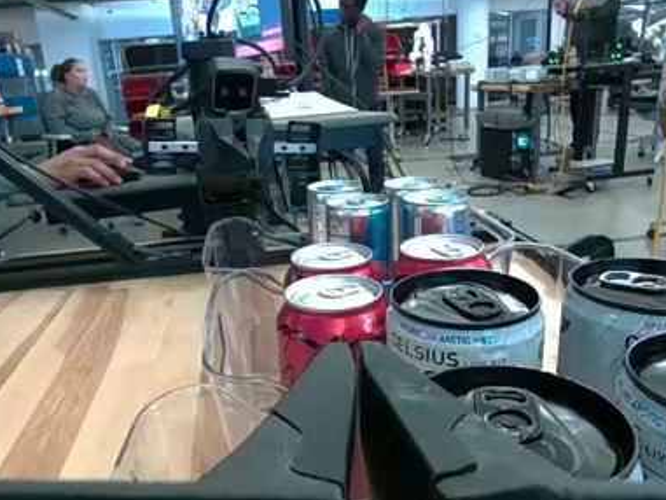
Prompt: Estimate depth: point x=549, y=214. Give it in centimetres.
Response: Approximately 424.0 cm.

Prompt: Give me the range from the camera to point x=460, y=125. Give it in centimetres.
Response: The camera is 583.2 cm from point x=460, y=125.

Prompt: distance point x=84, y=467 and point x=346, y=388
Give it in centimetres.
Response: About 35.7 cm.

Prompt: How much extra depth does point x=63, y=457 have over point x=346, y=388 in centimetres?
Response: It's 29.8 cm farther away.

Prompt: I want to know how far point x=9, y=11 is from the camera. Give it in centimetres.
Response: Around 447.7 cm.

